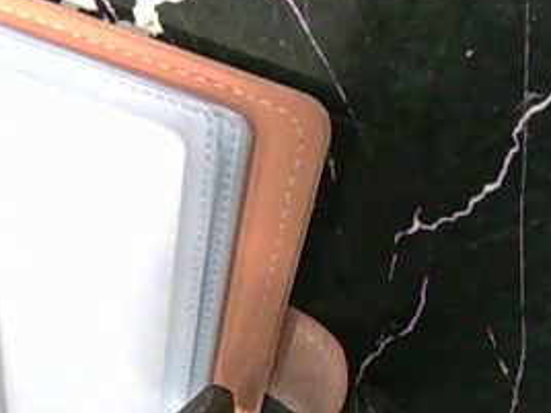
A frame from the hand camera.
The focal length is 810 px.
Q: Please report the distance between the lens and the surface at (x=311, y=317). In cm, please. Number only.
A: 14.3
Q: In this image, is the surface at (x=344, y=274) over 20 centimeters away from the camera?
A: no
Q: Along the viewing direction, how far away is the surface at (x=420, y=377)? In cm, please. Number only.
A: 14.0
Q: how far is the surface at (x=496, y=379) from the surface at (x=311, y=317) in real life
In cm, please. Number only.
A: 3.4
